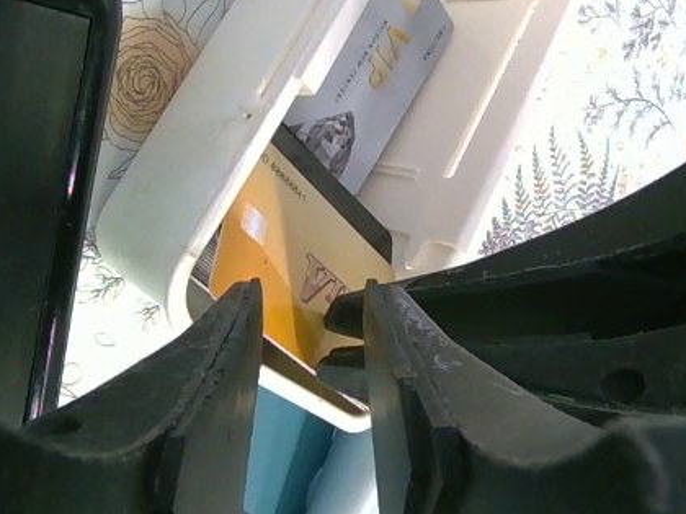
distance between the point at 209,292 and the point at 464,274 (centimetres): 6
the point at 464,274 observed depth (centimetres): 18
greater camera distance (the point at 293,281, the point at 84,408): point at 293,281
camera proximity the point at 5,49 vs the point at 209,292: point at 5,49
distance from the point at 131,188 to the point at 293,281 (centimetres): 6
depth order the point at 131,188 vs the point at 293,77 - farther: point at 131,188
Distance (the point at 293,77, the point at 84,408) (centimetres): 12
